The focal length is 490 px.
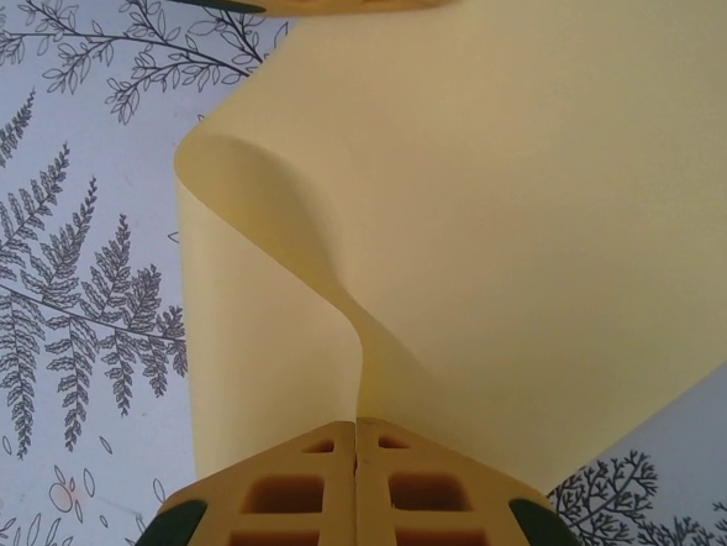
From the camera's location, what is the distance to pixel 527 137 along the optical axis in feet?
0.28

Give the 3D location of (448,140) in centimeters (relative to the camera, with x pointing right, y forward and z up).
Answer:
(1.5, 8.8, 2.4)

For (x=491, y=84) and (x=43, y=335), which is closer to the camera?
(x=491, y=84)

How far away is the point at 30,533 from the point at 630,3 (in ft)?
0.59

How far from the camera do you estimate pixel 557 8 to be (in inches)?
3.20

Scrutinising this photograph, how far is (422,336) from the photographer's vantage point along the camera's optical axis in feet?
0.30

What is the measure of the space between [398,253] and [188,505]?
2.11 inches

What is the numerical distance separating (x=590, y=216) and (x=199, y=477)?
99 millimetres

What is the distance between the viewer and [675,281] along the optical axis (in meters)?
0.08

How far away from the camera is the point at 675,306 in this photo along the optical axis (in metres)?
0.08

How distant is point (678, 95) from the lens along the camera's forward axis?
0.251ft

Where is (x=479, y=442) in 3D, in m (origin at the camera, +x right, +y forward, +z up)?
(0.021, 0.089, -0.031)

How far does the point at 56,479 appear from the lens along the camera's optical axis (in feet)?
0.41

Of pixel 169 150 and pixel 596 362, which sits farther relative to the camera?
pixel 169 150

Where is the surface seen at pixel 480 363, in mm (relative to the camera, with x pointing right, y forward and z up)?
(21, 88, -16)

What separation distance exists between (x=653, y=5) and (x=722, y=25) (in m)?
0.01

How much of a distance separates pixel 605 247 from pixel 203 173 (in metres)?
0.08

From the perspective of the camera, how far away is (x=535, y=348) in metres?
0.09

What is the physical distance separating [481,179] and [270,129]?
0.145ft

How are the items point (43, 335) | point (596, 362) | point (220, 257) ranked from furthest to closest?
point (43, 335) > point (220, 257) > point (596, 362)

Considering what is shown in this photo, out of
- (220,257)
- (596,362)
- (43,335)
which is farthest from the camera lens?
(43,335)

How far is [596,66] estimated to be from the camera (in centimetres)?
8.0

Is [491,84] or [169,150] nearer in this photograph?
[491,84]
